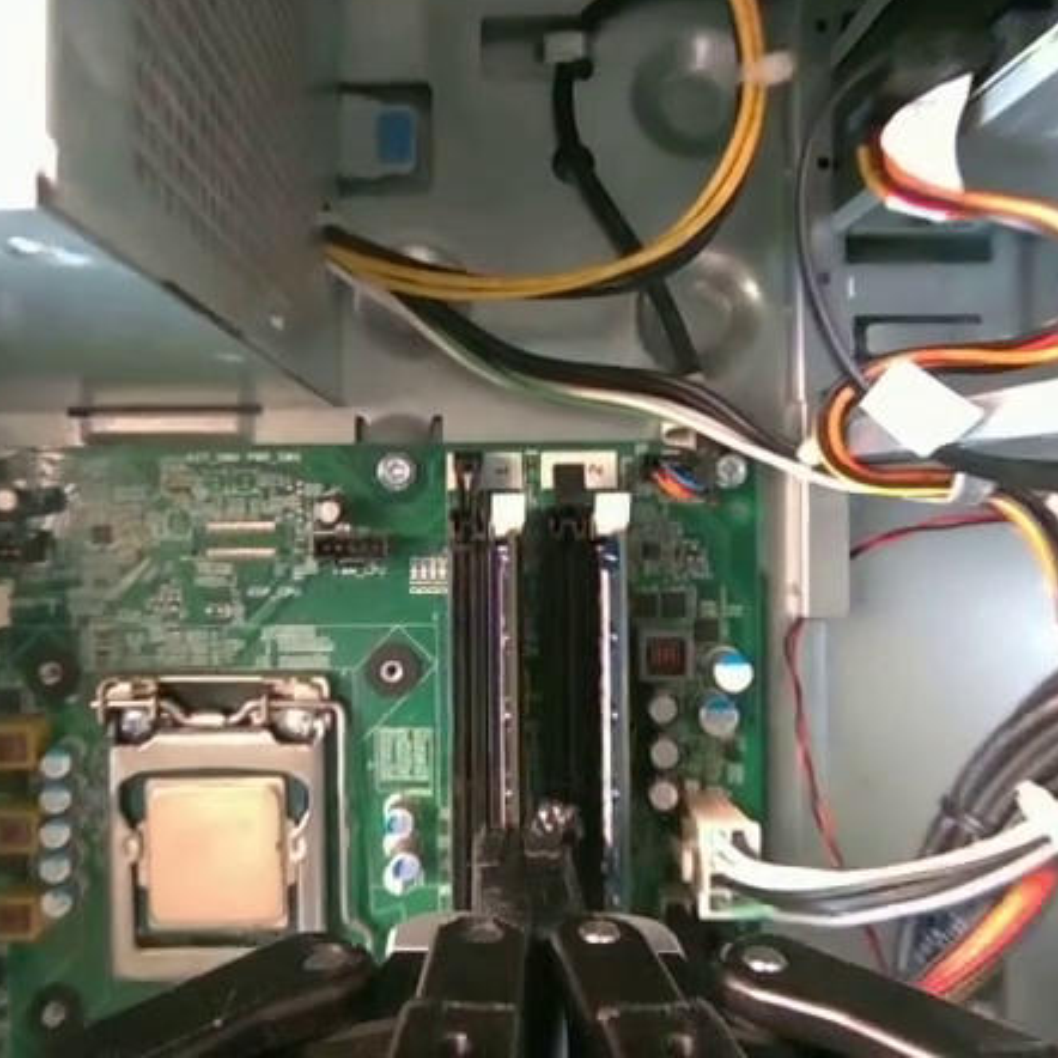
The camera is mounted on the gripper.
### Depth to the processor socket near (216, 831), please. Give it in inches.
8 inches

